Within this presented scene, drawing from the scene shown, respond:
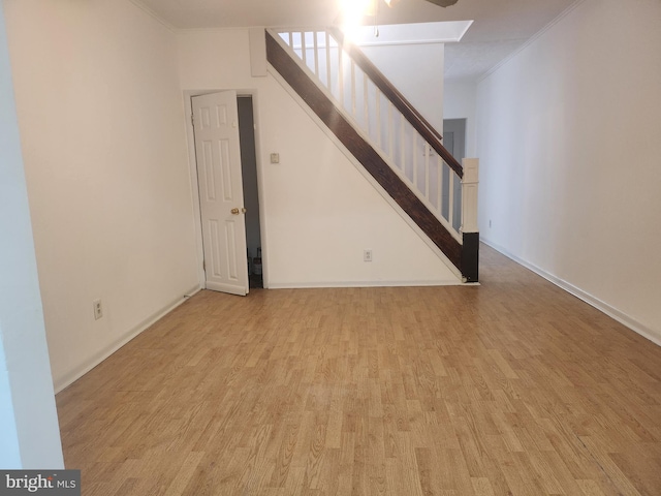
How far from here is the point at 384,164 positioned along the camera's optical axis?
4402 millimetres

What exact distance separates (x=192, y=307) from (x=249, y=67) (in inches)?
94.9

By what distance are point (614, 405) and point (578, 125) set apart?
2.71 m

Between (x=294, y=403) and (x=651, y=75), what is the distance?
3.13m

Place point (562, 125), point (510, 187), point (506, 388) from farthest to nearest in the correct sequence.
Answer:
1. point (510, 187)
2. point (562, 125)
3. point (506, 388)

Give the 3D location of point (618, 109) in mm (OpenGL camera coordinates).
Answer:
(2189, 1057, -3314)

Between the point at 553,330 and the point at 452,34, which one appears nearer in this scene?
the point at 553,330

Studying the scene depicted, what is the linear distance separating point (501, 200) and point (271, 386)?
492 centimetres

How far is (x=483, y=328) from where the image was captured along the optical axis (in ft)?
10.8

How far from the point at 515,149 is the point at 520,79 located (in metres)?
0.85

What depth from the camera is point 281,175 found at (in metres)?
4.52

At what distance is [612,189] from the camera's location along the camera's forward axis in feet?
11.2

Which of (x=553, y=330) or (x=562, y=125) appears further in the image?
(x=562, y=125)

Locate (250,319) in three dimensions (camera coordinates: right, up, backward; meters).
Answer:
(-0.68, -0.61, -3.68)

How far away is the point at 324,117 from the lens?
4.38m

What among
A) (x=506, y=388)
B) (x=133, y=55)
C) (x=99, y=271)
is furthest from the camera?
(x=133, y=55)

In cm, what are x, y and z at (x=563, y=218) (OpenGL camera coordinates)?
(230, 29, -430)

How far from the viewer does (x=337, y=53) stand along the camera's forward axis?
16.2 feet

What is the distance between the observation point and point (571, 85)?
4066mm

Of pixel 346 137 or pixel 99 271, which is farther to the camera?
pixel 346 137

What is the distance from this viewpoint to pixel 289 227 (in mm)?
4594

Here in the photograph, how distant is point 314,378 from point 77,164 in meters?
1.97

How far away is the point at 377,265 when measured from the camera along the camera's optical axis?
462cm
